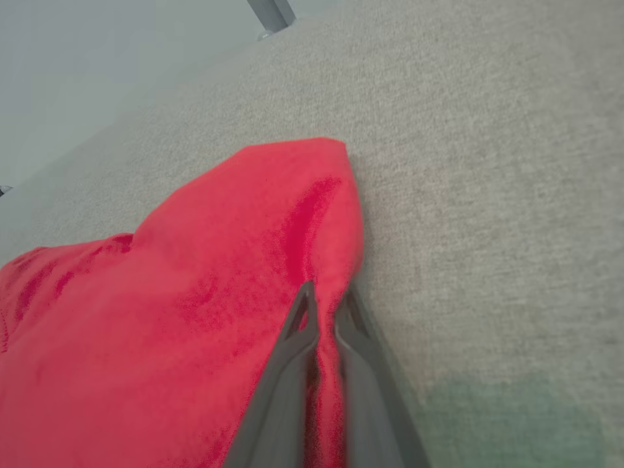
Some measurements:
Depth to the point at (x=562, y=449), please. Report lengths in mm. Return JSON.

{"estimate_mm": 69}

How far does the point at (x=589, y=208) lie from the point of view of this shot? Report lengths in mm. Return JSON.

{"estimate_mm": 92}

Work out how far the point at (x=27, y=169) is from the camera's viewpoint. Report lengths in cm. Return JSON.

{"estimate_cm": 85.9}

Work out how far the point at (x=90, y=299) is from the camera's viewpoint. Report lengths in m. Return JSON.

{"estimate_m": 0.136}

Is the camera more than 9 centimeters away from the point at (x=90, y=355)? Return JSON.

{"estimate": true}

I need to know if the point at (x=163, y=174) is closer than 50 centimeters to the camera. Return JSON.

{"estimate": true}

